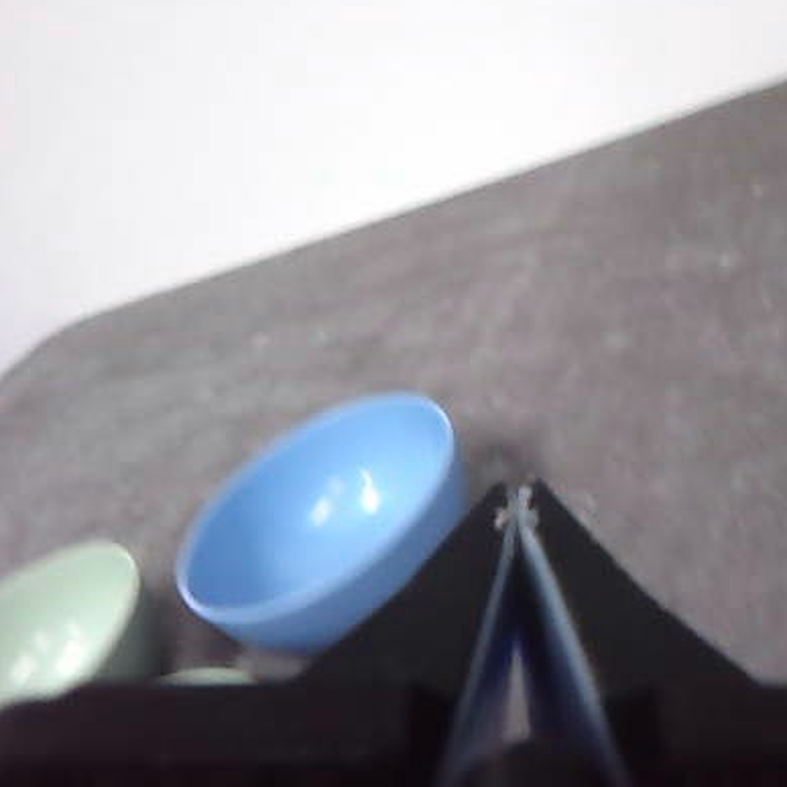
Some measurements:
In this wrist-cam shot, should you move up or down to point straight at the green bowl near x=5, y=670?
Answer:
down
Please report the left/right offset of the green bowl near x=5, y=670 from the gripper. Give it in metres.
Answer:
0.257 to the left
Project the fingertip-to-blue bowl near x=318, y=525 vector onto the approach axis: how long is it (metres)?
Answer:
0.281
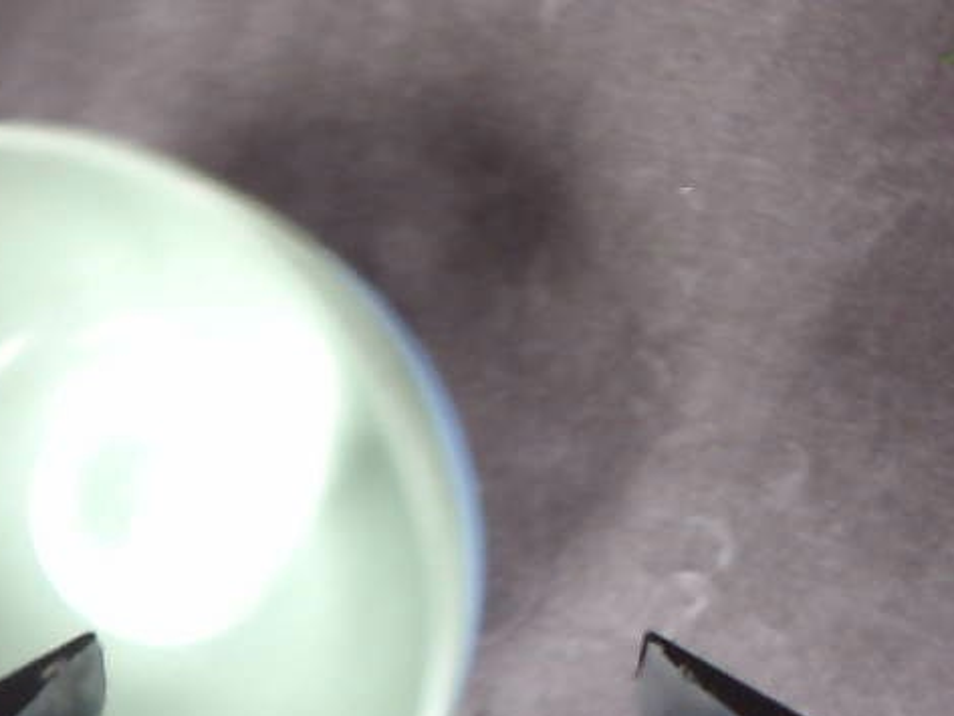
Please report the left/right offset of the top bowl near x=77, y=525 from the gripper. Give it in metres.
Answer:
0.070 to the left
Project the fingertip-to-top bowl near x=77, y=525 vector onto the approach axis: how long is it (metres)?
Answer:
0.082
